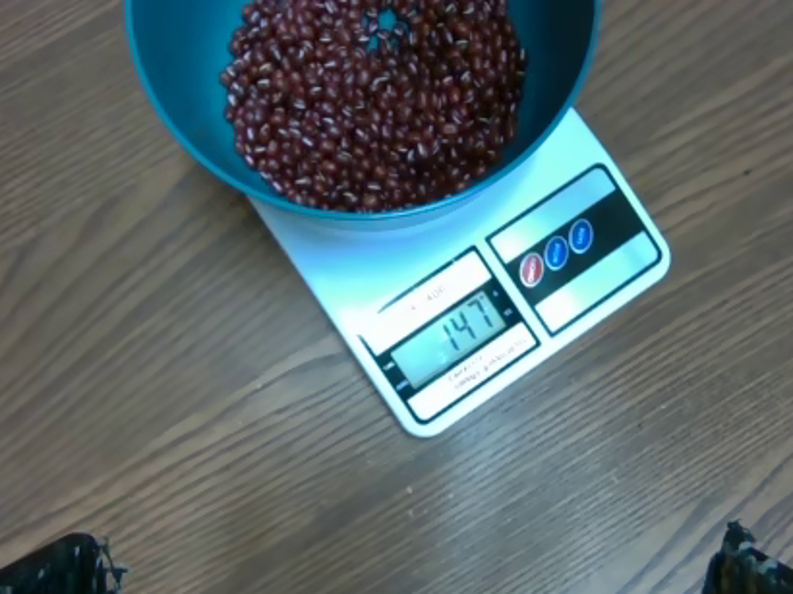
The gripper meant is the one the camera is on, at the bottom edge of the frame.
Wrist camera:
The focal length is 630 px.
the white scale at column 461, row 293 offset left or right of the fingertips: 0.9 in right
hand move to the blue bowl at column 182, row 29: 3.6 in left; 3.0 in up; 8.1 in forward
the white scale range from camera: 11.4 in
